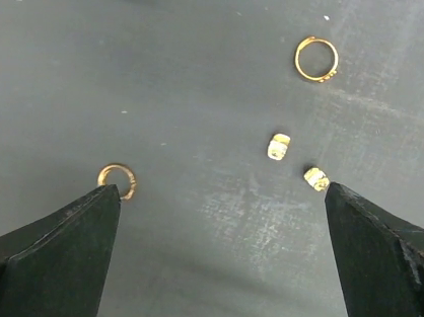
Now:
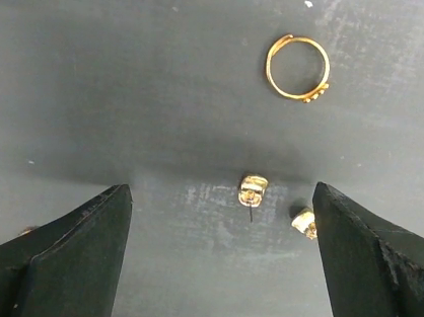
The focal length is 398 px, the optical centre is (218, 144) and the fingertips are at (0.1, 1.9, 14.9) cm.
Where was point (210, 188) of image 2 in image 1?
[247, 143]
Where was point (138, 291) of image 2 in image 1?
[181, 226]
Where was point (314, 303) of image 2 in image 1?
[320, 253]
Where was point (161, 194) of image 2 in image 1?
[211, 145]
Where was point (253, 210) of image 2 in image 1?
[276, 164]
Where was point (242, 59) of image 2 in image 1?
[280, 50]
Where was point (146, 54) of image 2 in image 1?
[216, 42]
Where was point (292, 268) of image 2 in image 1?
[302, 219]
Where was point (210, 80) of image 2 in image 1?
[256, 63]
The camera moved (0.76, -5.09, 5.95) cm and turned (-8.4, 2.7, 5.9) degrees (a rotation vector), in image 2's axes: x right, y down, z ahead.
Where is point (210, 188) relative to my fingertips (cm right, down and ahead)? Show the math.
In image 1: (247, 143)
Lens distortion: small
Without the rotation = (247, 143) rotated by (8.4, -2.7, -5.9) degrees = (225, 82)
Parallax in y = 82 - 188 = -106 px
Pixels from centre = 82 - 144 = -62 px
Depth = (focal length × move down - pixels from centre × move ahead) / parallax = (398 × (-5.09) - (-62) × 5.95) / (-106) = (-2025.82 - (-368.9)) / (-106) = -1656.92 / (-106) = 15.6 cm
Right of the camera = (x - centre x) × depth / focal length = (210 - 218) × 15.6 / 398 = -0.3 cm
Down from the camera = (y - centre y) × depth / focal length = (188 - 144) × 15.6 / 398 = 1.7 cm
From the fingertips = (right, down, depth) - fingertips = (-0.3, 1.7, 15.6) - (0.1, 1.9, 14.9) = (-0.4, -0.2, 0.7) cm
Would the fingertips close on that exact spot? maybe
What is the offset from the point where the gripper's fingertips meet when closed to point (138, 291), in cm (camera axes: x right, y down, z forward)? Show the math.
In image 1: (181, 226)
Lens distortion: small
Without the rotation = (181, 226) rotated by (8.4, -2.7, -5.9) degrees = (168, 171)
Parallax in y = 171 - 291 = -120 px
Pixels from centre = 171 - 144 = 27 px
Depth = (focal length × move down - pixels from centre × move ahead) / parallax = (398 × (-5.09) - 27 × 5.95) / (-120) = (-2025.82 - 160.65) / (-120) = -2186.47 / (-120) = 18.2 cm
Right of the camera = (x - centre x) × depth / focal length = (138 - 218) × 18.2 / 398 = -3.7 cm
Down from the camera = (y - centre y) × depth / focal length = (291 - 144) × 18.2 / 398 = 6.7 cm
From the fingertips = (right, down, depth) - fingertips = (-3.7, 6.7, 18.2) - (0.1, 1.9, 14.9) = (-3.8, 4.8, 3.3) cm
Would the fingertips close on that exact spot? no
